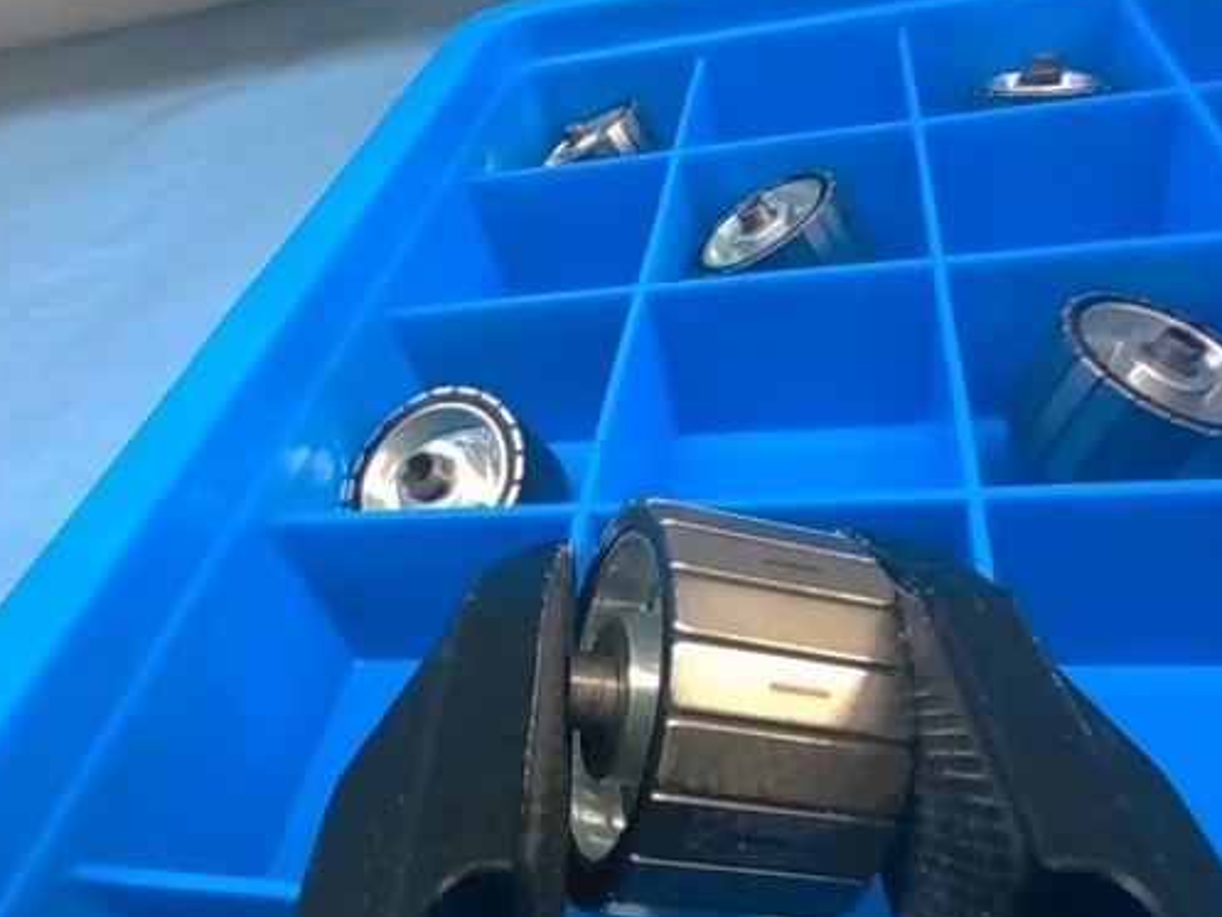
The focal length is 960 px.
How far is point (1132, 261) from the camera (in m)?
0.152
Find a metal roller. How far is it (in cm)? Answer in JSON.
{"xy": [738, 701], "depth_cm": 7.1}
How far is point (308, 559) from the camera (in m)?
0.153
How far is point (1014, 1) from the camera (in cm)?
22.5
